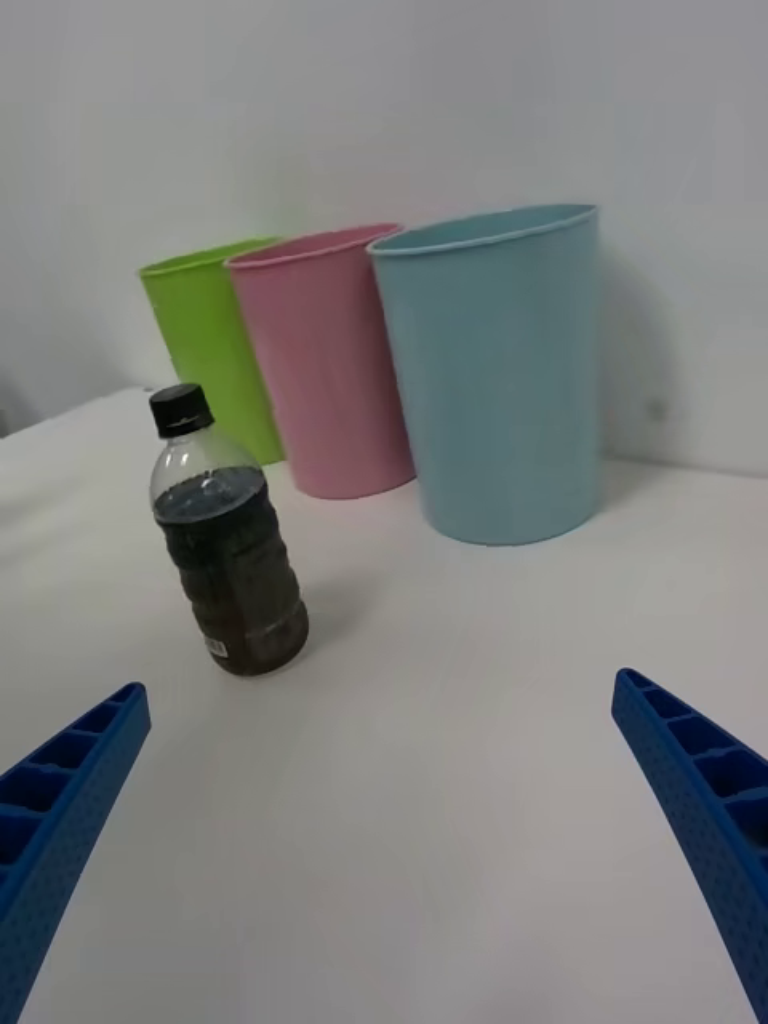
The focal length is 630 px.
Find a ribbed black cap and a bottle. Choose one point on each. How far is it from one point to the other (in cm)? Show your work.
Ribbed black cap: at (176, 410), depth ≈ 33.7 cm
Bottle: at (223, 532), depth ≈ 35.2 cm
Offset in the image plane ≈ 6.9 cm
Depth offset = 35.2 - 33.7 = 1.5 cm
Total distance = √(offset in the image plane² + depth offset²) = √(6.9² + 1.5²) = 7.1 cm
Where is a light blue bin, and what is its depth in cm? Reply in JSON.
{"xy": [495, 354], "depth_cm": 40.7}
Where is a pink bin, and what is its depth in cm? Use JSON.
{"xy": [316, 325], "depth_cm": 51.4}
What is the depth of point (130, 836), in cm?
31.7
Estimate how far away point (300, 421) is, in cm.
57.3
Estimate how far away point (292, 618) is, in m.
0.404
